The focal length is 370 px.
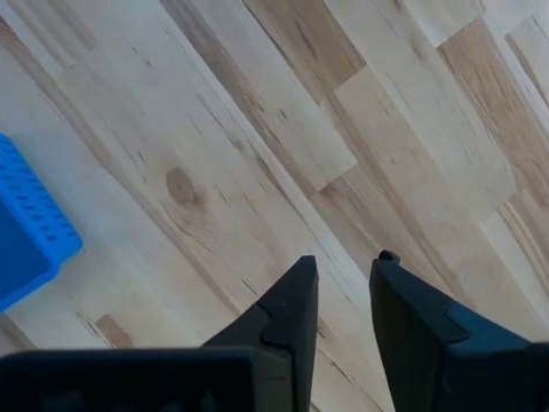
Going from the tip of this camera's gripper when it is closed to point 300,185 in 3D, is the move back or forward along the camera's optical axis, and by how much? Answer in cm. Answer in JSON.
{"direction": "forward", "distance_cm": 15.2}

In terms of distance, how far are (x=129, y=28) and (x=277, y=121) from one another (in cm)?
11.3

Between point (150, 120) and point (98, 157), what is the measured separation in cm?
4.3

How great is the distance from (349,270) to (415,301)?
19.6 cm

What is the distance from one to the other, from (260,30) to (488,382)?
24.9cm

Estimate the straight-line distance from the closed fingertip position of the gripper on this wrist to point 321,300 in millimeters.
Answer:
169

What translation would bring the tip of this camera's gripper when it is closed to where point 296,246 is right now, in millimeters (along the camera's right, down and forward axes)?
(-5, 10, 157)

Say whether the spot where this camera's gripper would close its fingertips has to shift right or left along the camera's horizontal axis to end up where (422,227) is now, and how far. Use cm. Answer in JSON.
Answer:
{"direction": "right", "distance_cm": 8.6}

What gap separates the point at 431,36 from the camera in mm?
243

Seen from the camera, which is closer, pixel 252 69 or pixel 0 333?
pixel 252 69

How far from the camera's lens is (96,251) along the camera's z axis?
0.271 meters

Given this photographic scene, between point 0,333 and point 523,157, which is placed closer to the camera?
point 523,157

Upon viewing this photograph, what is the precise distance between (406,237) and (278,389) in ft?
0.779

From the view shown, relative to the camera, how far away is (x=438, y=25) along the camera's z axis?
0.794 feet

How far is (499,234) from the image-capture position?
10.12 inches

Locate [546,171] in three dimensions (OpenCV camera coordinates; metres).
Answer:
(0.198, -0.026, 0.250)

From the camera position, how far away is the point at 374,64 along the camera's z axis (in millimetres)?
247

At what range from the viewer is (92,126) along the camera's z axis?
10.28 inches

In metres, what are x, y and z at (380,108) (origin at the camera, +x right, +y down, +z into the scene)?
(0.074, -0.068, 0.251)

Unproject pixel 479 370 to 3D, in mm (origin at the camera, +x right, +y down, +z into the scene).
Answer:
(29, 23, 49)

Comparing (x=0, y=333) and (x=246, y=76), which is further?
(x=0, y=333)

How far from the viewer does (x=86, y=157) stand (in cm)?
26.4

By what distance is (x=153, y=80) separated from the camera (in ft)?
0.838

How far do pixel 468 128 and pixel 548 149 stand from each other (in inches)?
2.47

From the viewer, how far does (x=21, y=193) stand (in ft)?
0.763
